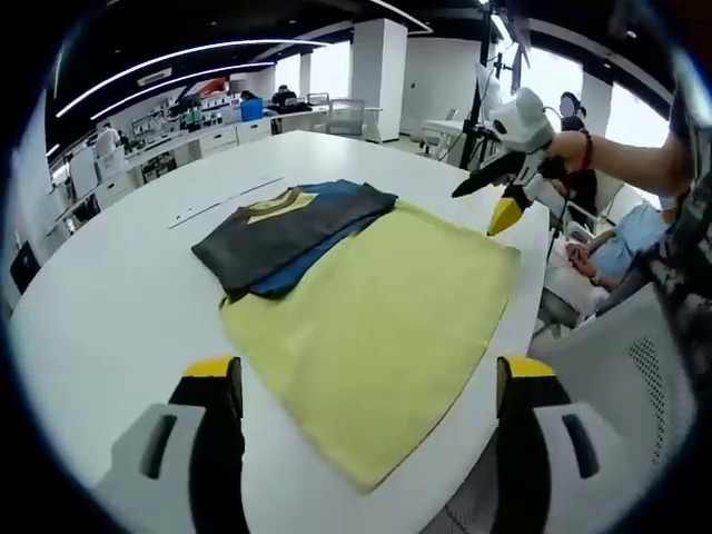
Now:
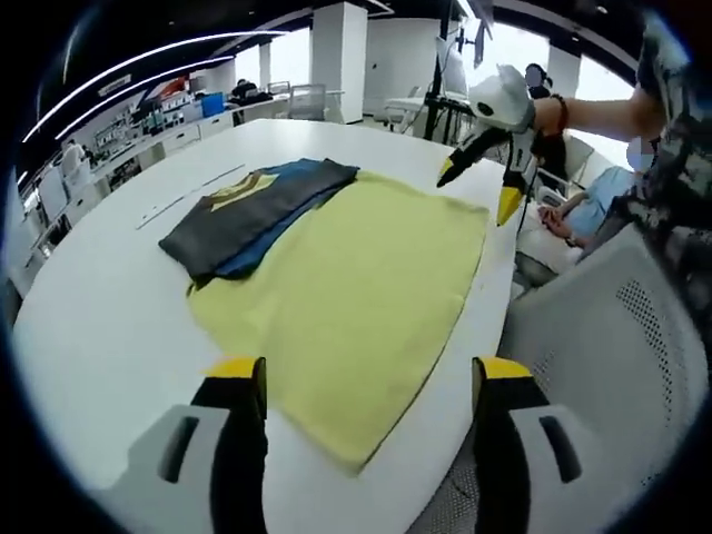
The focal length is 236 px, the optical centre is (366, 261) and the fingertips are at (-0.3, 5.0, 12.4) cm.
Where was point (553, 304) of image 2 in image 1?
[571, 353]
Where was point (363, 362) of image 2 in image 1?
[387, 394]
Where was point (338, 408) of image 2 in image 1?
[358, 435]
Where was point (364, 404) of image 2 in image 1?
[383, 433]
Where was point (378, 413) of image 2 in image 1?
[396, 442]
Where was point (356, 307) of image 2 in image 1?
[386, 341]
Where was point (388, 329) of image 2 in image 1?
[414, 366]
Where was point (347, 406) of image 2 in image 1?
[368, 434]
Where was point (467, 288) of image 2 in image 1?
[492, 330]
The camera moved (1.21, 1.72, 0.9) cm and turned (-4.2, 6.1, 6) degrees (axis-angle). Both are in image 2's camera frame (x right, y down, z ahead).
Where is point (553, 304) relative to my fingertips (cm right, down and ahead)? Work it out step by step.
Same point in image 1: (571, 353)
Lens distortion: too large to triangulate
Depth by eye ≈ 16.3 cm
Right of the camera ≈ 17.1 cm
Down from the camera ≈ 3.9 cm
From the fingertips = (right, down, depth) - fingertips = (17.1, 3.9, 16.3) - (-0.3, 5.0, 12.4) = (17.4, -1.1, 3.9) cm
Between the fingers? no
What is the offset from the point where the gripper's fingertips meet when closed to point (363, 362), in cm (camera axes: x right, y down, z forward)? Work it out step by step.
Same point in image 1: (387, 394)
Lens distortion: too large to triangulate
Depth by eye ≈ 17.0 cm
Right of the camera ≈ -0.3 cm
Down from the camera ≈ 7.7 cm
From the fingertips = (right, down, depth) - fingertips = (-0.3, 7.7, 17.0) - (-0.3, 5.0, 12.4) = (0.0, 2.7, 4.6) cm
Between the fingers? no
